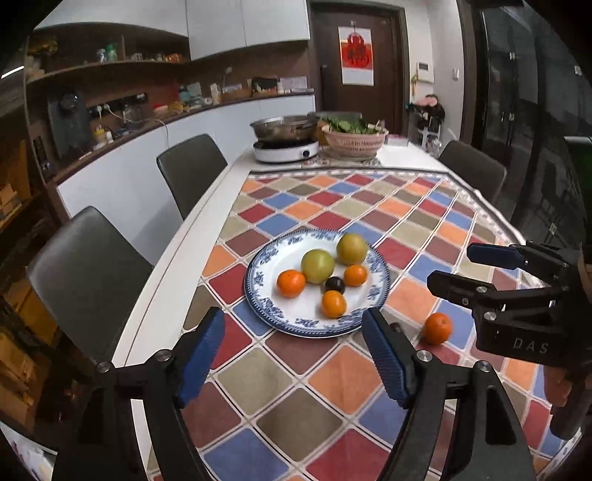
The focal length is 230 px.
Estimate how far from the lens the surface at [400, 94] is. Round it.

Around 174 centimeters.

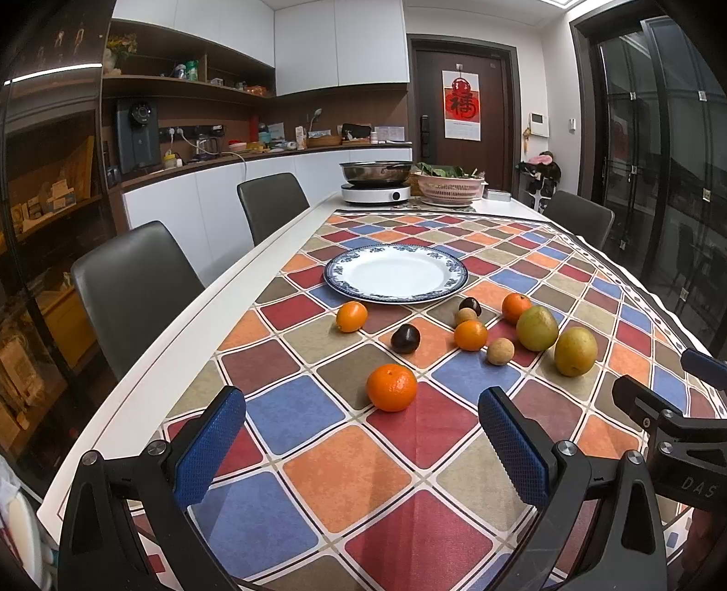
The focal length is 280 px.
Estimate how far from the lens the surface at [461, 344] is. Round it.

Around 27 centimeters.

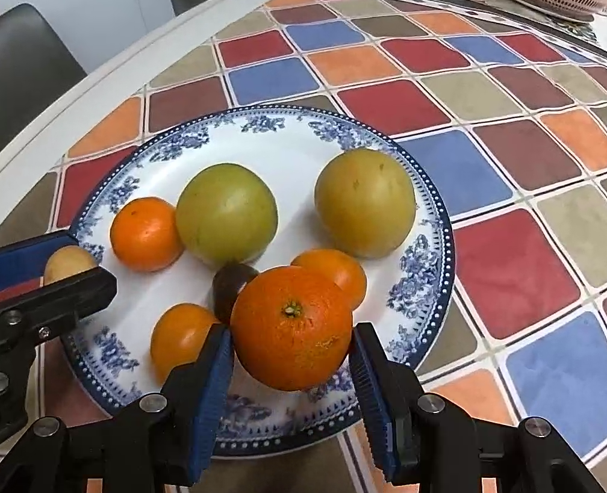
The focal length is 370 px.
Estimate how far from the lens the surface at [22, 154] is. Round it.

Around 28 centimeters.

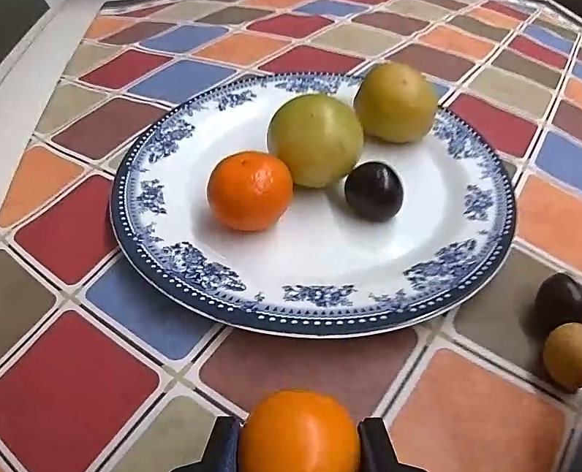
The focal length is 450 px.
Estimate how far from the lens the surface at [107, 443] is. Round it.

Around 15 centimeters.

